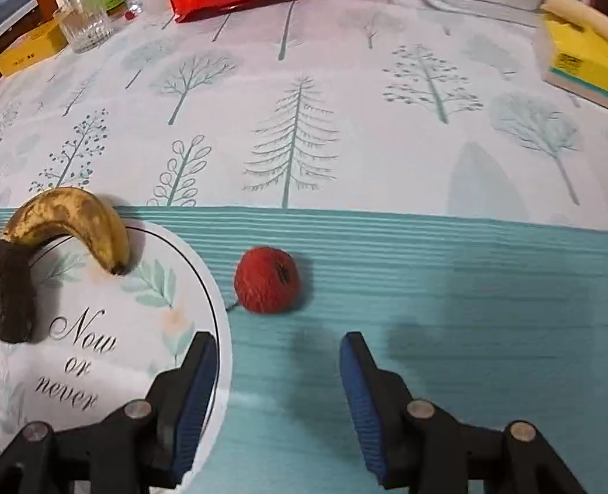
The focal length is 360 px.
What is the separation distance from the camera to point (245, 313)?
0.186m

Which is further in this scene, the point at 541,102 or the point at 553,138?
the point at 541,102

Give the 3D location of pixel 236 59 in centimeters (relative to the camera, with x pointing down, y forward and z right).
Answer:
(-19.3, 32.6, -6.6)

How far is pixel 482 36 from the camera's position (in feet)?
1.063

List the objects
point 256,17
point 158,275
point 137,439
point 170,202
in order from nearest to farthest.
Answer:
point 137,439 < point 158,275 < point 170,202 < point 256,17

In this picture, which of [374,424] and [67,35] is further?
[67,35]

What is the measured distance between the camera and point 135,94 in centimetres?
31.7

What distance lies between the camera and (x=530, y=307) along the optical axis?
170 mm

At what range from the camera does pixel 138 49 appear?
38.4 centimetres

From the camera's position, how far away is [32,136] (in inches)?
12.40

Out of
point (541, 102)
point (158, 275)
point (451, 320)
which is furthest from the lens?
point (541, 102)

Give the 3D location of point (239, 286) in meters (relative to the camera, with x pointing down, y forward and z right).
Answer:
(0.019, 0.168, -0.031)

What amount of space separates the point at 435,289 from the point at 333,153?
0.378 feet

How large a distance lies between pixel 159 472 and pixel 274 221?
167mm

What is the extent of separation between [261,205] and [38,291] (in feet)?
0.575

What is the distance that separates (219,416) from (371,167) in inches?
6.94

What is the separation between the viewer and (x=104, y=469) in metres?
0.053

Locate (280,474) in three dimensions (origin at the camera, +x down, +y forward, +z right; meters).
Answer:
(0.106, 0.142, -0.009)

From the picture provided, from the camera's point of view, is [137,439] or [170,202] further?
[170,202]

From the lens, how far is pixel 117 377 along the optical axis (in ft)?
0.561

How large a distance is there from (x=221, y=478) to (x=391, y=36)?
0.406 metres

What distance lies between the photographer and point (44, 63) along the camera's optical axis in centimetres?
44.7

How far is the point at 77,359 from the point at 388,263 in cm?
19.3
